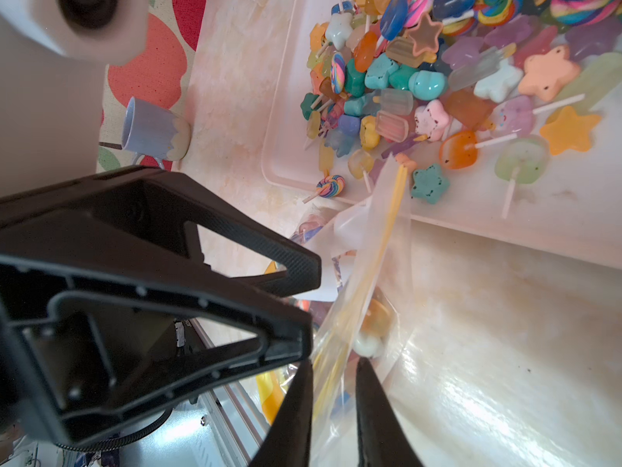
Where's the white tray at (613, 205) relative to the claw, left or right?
Right
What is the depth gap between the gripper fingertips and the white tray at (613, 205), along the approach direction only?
0.048 m
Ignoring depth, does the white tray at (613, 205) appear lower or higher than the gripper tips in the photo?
Higher
